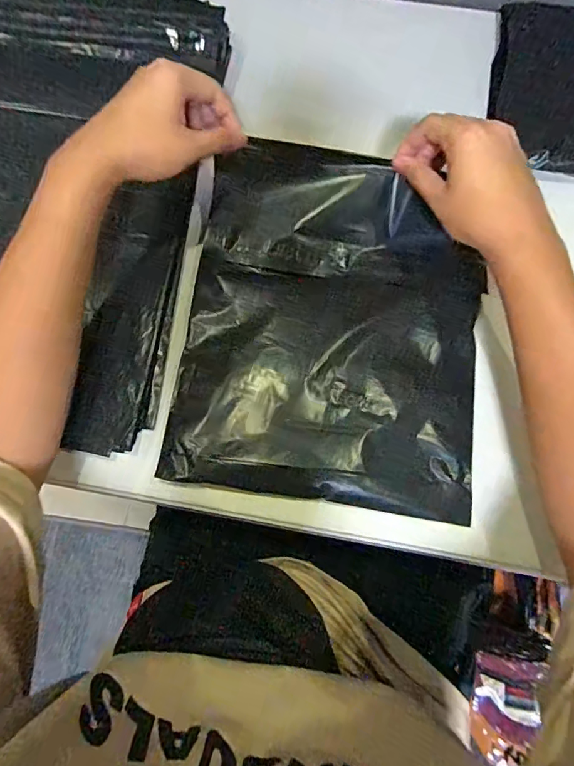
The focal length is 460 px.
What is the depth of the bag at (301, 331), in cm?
41.7
